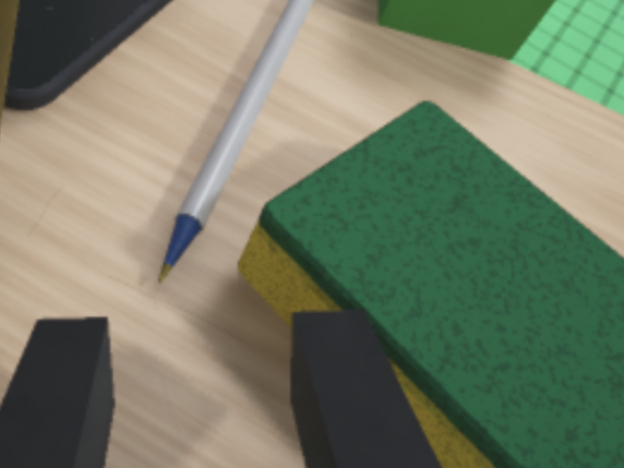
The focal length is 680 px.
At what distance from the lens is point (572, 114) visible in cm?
24.9

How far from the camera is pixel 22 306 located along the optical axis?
147mm

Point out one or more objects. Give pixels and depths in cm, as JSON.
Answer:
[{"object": "pen", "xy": [241, 121], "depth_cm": 18.8}, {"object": "sponge", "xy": [524, 356], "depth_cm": 15.0}]

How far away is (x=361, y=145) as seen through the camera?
0.555 ft

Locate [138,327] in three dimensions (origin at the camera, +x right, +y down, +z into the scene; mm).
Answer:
(-40, 22, 154)

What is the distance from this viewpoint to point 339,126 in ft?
0.69

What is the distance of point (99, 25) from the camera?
0.19m

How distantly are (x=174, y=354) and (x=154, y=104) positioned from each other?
78mm

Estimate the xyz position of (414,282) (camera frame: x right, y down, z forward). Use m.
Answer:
(0.021, 0.010, 0.151)

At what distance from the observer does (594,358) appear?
6.10 inches

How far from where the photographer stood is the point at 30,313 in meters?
0.15

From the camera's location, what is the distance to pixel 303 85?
217 mm
